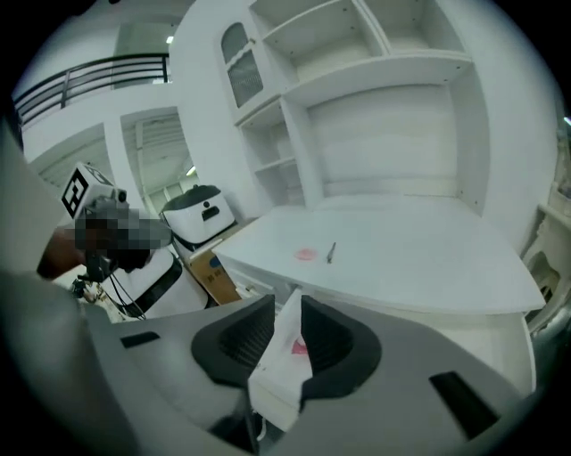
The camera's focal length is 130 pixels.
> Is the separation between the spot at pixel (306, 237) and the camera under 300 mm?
No
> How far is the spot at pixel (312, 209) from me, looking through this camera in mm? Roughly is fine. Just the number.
617
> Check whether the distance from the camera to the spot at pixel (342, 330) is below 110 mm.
Yes
